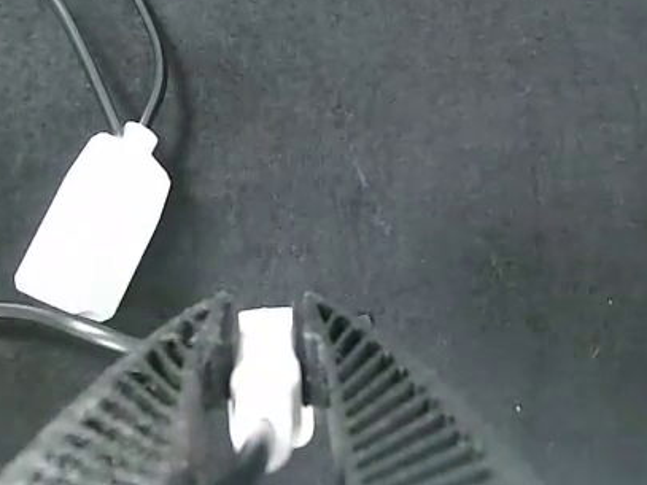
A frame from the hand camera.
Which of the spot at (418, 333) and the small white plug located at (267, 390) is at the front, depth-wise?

the small white plug located at (267, 390)

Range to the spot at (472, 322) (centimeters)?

21.4 cm

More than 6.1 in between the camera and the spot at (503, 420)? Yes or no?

yes

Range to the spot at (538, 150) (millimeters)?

223 mm

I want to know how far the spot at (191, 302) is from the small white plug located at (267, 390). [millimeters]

104 mm

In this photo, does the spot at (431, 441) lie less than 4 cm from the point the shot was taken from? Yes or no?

no

